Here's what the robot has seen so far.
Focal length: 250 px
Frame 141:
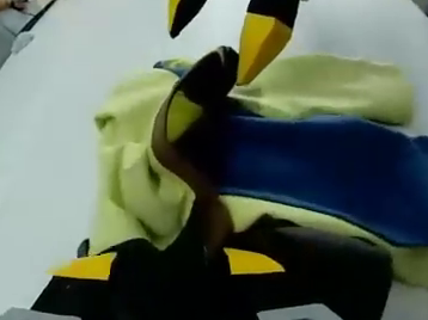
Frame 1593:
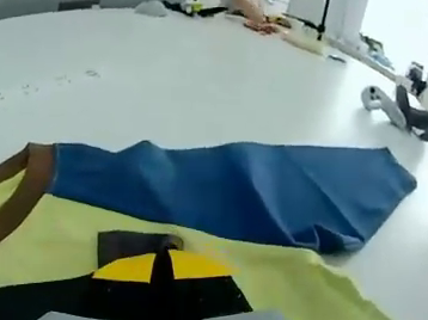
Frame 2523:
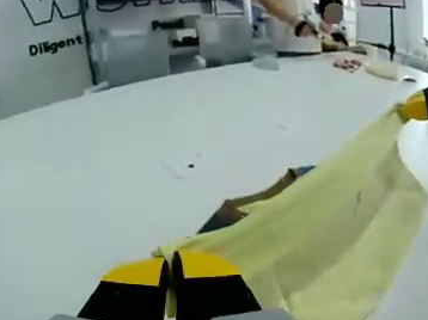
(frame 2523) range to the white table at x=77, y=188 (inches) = 14
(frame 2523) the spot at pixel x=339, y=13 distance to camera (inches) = 71
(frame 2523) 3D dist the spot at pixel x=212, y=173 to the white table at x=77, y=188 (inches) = 8
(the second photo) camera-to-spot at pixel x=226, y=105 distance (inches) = 11
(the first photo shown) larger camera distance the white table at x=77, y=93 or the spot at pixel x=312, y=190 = white table at x=77, y=93
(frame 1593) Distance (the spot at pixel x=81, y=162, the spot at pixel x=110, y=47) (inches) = 12
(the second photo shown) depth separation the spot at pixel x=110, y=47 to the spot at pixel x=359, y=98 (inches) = 6
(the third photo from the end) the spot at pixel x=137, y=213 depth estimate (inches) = 6
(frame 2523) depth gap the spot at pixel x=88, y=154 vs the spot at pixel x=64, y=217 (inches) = 6
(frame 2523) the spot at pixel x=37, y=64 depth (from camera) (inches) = 71
